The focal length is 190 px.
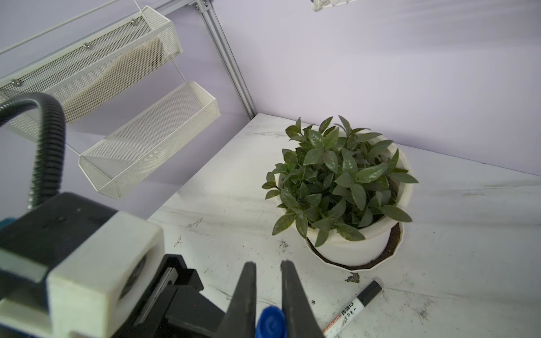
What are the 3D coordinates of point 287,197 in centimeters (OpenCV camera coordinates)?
(2.2, 3.3, 20.2)

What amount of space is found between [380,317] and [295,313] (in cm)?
27.5

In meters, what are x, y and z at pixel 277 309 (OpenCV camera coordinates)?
(0.004, 0.057, 0.080)

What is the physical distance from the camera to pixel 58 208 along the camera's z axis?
0.072m

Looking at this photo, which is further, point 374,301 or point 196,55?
point 196,55

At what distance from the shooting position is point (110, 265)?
0.212 feet

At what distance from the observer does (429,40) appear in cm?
27.4

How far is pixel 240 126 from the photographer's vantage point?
759mm

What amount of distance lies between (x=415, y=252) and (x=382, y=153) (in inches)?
6.22

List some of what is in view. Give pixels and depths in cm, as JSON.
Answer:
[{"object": "black-ended pen", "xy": [352, 310], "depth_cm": 25.5}]

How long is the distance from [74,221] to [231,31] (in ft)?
2.073

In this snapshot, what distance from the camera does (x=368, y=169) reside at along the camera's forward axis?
0.548 ft

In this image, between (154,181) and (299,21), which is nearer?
(299,21)

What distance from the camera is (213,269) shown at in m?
0.389

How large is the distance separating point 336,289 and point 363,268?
0.166ft

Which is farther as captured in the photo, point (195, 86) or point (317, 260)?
point (195, 86)

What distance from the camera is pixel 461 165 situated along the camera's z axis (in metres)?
0.330

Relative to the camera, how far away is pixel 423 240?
0.285 meters
